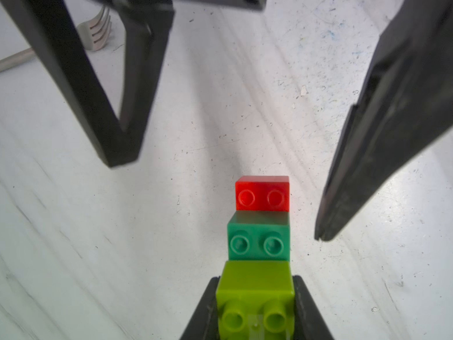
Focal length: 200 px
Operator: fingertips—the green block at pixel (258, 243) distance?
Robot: Distance is 2.5 cm.
